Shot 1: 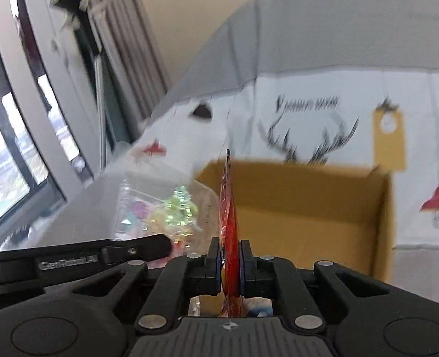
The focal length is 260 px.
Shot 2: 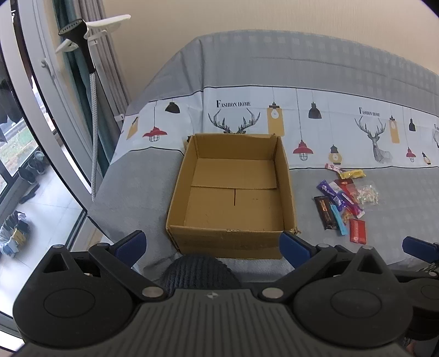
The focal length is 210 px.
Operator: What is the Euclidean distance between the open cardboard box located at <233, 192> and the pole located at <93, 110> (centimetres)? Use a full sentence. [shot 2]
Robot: Measured point to point, the open cardboard box located at <233, 192> and the pole located at <93, 110> are 64.8 cm apart.
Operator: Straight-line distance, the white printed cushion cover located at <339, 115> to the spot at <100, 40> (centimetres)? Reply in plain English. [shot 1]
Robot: Straight-line distance, the white printed cushion cover located at <339, 115> to the spot at <100, 40>: 69.5 cm.
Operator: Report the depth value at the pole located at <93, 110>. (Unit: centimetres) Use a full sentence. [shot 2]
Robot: The distance between the lens and the pole located at <93, 110> is 69.0 cm.
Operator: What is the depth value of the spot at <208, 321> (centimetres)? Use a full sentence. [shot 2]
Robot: The spot at <208, 321> lies at roughly 4.8 cm from the camera.
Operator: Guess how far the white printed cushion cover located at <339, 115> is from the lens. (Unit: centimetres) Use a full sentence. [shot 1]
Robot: The white printed cushion cover located at <339, 115> sits 42.6 cm from the camera.
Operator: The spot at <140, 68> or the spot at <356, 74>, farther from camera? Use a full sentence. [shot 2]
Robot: Of the spot at <140, 68> and the spot at <356, 74>, the more distant from the viewpoint is the spot at <140, 68>.
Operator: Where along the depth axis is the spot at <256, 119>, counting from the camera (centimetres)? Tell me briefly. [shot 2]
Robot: The spot at <256, 119> is at a depth of 70.8 cm.
